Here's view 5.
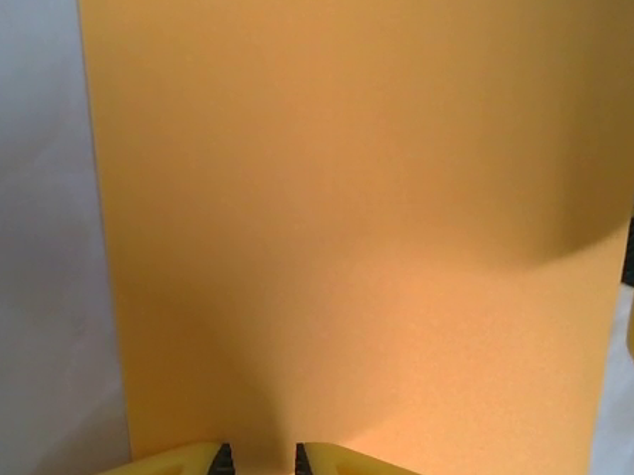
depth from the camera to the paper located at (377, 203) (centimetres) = 9.4
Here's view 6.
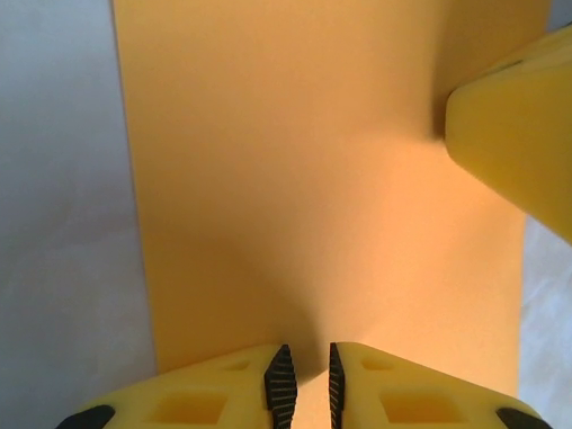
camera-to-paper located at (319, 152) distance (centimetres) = 8.4
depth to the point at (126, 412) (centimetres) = 6.3
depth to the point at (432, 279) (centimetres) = 10.9
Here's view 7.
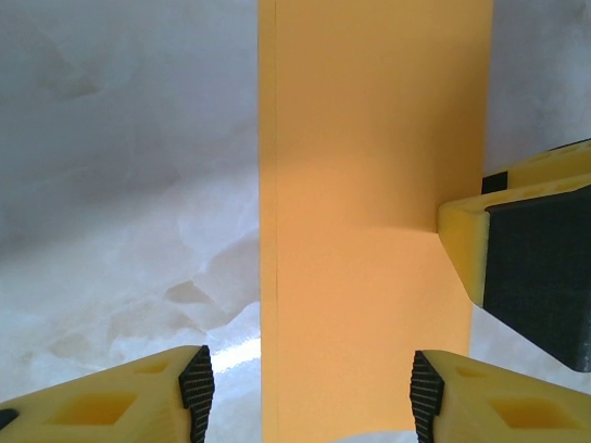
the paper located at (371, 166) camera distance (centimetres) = 17.0
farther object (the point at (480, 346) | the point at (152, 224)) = point at (480, 346)
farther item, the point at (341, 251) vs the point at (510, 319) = point at (341, 251)
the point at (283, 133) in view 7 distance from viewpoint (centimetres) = 15.1
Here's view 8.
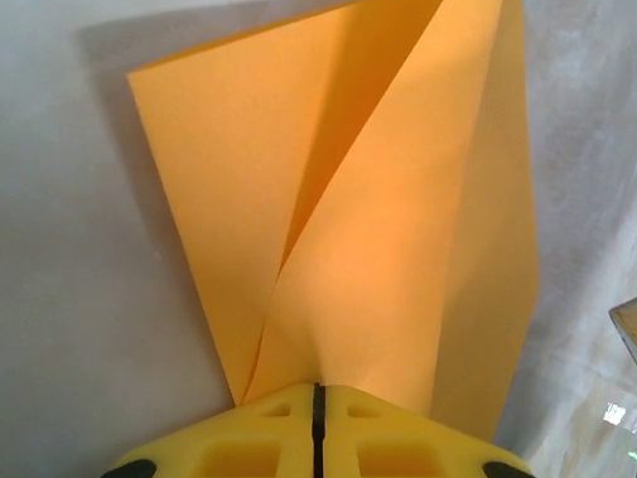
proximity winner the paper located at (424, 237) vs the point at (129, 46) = point at (129, 46)
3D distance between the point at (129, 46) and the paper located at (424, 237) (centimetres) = 6.8
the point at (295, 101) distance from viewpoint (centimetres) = 7.4
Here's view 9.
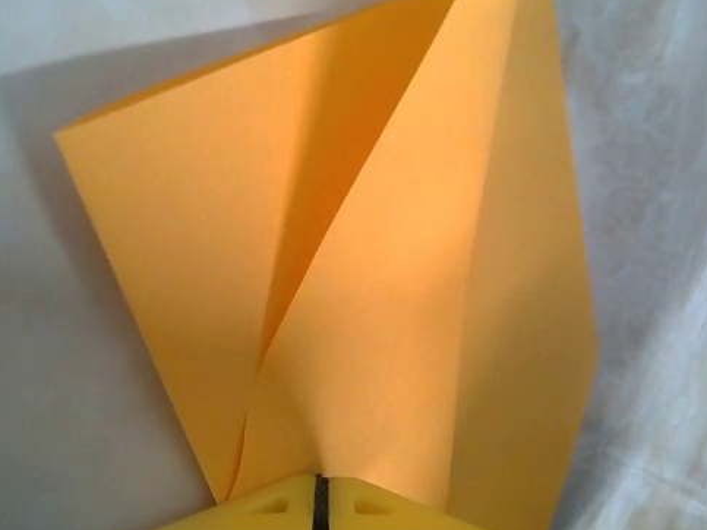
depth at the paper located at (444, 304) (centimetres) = 10.6
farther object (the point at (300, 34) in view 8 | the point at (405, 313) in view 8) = point at (405, 313) in view 8
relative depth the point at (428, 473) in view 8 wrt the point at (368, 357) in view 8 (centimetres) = -3.1
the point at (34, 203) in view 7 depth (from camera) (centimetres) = 12.2
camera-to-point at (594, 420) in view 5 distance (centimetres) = 14.5
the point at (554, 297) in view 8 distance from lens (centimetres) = 16.4
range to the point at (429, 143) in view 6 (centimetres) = 9.7
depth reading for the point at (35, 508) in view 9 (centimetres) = 6.2
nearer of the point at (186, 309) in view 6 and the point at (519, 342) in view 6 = point at (186, 309) in view 6
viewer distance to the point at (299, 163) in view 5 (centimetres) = 8.4
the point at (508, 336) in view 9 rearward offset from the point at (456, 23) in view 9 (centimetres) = 3.1
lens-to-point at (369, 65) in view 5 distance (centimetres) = 8.7
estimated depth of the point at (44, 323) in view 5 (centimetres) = 7.0
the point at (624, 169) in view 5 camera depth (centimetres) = 12.4
